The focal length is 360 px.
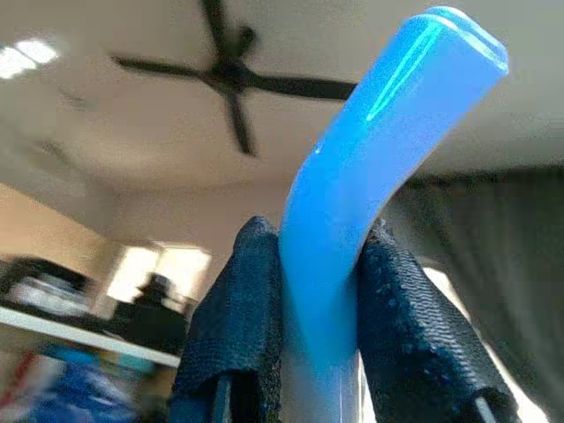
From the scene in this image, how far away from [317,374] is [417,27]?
7.7 centimetres

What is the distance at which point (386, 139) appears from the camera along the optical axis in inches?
2.94

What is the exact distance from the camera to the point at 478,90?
77 millimetres

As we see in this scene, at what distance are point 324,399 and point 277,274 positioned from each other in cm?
3.3

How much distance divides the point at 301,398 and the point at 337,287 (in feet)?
0.09

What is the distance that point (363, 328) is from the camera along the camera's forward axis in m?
0.07

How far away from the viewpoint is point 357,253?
0.08 metres

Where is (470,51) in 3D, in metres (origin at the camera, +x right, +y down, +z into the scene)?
(0.039, -0.033, 0.073)

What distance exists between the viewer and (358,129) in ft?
0.24

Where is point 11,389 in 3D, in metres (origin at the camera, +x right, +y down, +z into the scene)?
(-0.719, 0.473, 0.961)

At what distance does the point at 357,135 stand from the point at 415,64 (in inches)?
0.71

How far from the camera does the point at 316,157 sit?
0.258 ft

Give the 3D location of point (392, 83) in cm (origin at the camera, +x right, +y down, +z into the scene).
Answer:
(2.3, -2.6, 7.3)

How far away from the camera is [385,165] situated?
0.250 ft

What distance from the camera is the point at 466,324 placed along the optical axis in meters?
0.06

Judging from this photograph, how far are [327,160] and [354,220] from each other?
14 mm

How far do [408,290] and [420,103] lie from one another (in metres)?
0.04

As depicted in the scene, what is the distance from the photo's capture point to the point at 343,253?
0.251 ft
